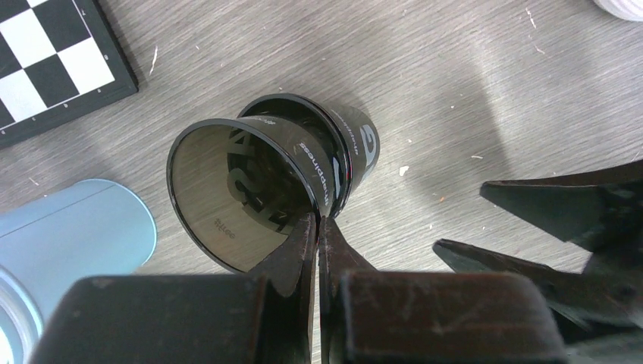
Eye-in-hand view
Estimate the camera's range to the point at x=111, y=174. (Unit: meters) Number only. 0.32
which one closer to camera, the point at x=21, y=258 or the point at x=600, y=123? point at x=21, y=258
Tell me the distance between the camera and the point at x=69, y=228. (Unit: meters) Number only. 0.25
